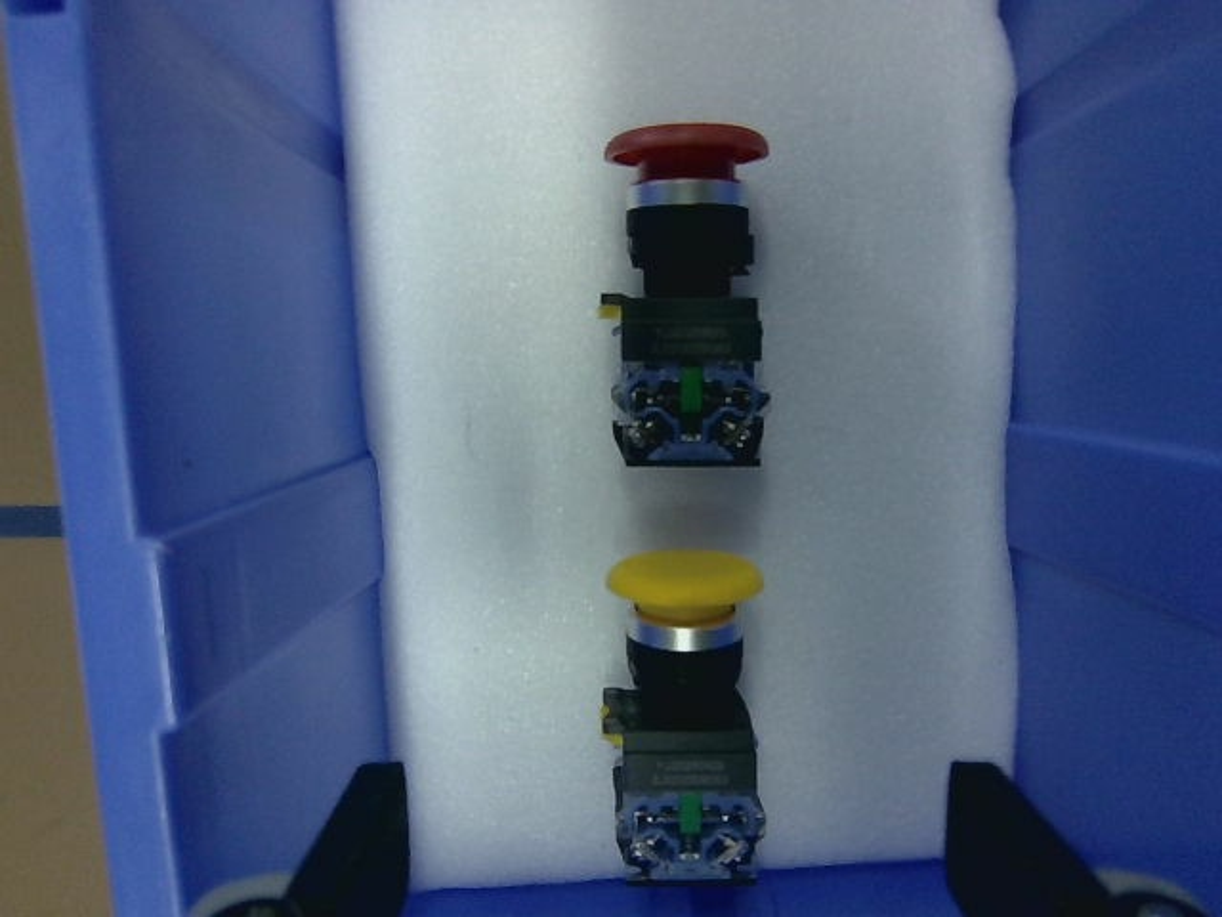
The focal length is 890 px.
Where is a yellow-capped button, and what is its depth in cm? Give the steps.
Location: (676, 587)
Endpoints: (611, 588), (760, 588)
Apparent size = 760 - 611 = 149 px
Actual size: about 3.6 cm
Distance from the camera = focal length * actual size / apparent size = 890 * 3.6 / 149 = 21.5 cm
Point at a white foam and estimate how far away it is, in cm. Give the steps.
Location: (485, 106)
Endpoints: (374, 445), (1007, 411)
Apparent size = sqrt((1007 - 374)^2 + (445 - 411)^2) = 634 px
Actual size: about 16.7 cm
Distance from the camera = focal length * actual size / apparent size = 890 * 16.7 / 634 = 23.4 cm
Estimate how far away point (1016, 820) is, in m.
0.124
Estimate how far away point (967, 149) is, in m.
0.226
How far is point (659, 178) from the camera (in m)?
0.202
